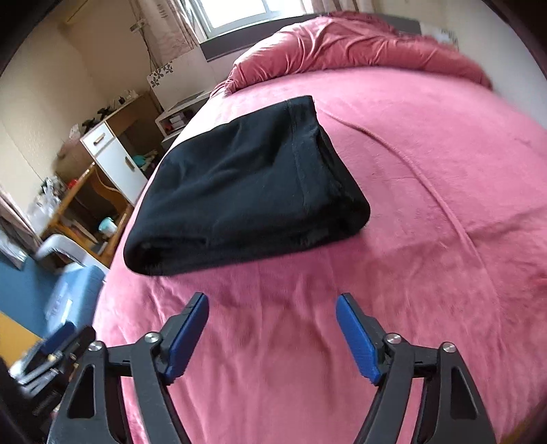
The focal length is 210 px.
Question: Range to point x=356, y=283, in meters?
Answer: approximately 0.185 meters

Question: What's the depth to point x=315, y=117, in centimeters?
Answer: approximately 25.0 centimeters

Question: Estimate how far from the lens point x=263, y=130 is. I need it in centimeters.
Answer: approximately 26.8 centimeters

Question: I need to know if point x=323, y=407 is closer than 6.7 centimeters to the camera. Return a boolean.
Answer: false

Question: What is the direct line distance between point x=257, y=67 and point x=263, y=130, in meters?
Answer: approximately 0.831 meters

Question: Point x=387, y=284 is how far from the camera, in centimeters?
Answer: approximately 17.3 centimeters

